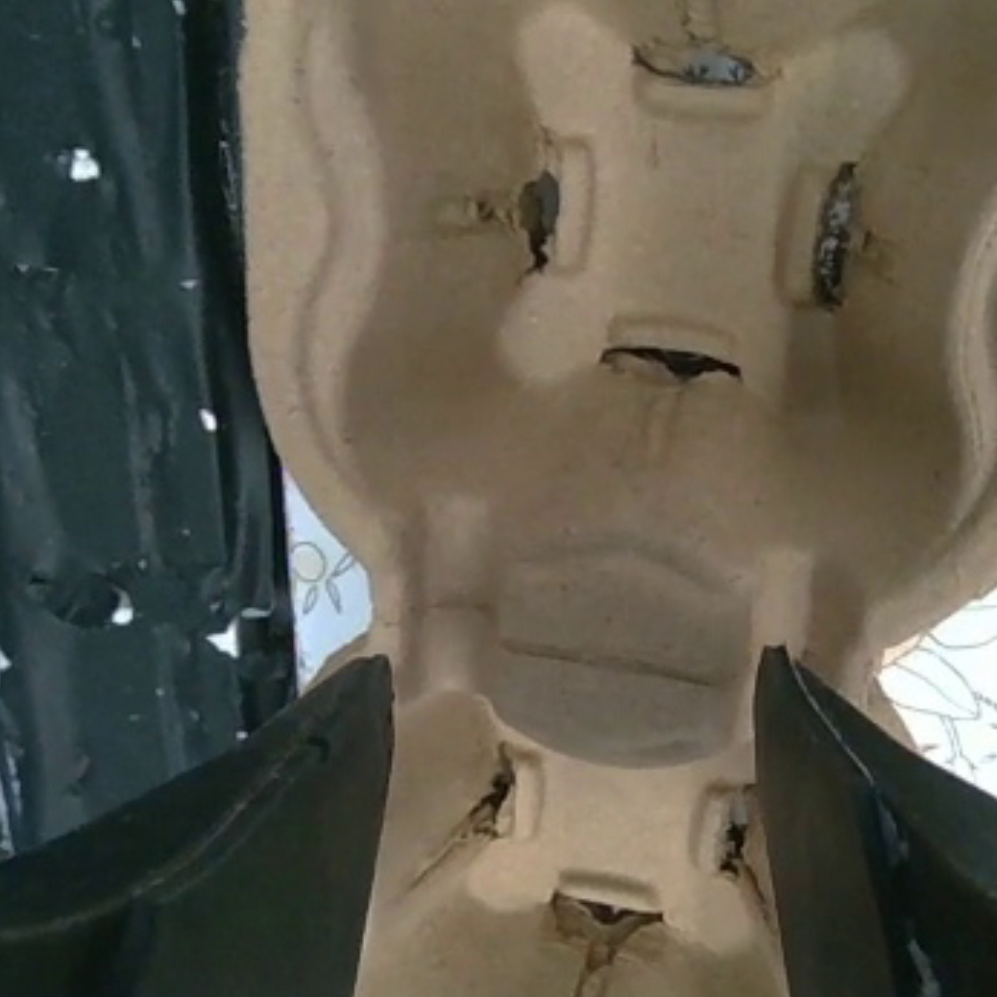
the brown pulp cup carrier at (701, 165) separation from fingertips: 0.080 m
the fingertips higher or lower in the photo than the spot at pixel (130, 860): higher
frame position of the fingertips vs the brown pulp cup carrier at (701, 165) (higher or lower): lower
